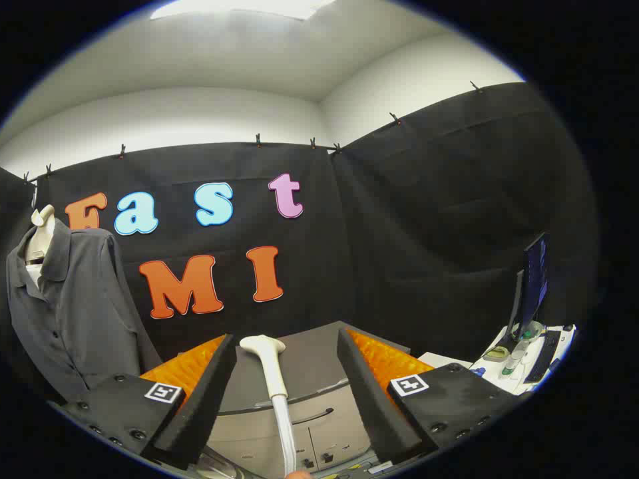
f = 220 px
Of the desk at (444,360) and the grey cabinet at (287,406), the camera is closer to the grey cabinet.
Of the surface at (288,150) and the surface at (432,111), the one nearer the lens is the surface at (432,111).
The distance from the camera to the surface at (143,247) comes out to 802 millimetres.
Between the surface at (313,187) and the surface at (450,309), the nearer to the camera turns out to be the surface at (450,309).
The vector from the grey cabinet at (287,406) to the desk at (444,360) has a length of 387 millimetres.
